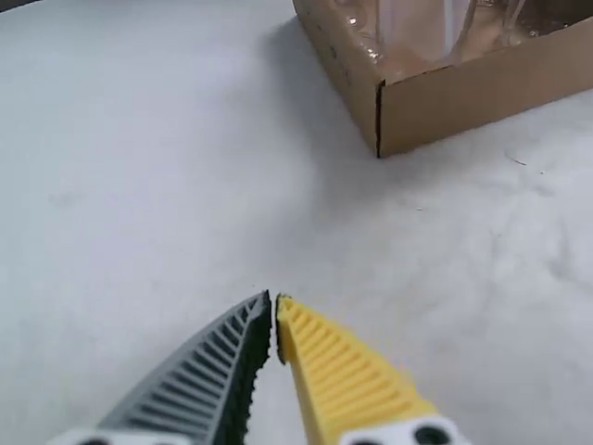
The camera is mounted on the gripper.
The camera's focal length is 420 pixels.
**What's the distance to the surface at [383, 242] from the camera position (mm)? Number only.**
205

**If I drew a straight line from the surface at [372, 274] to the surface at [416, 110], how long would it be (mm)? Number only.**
82

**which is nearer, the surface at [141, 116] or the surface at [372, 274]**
surface at [372, 274]

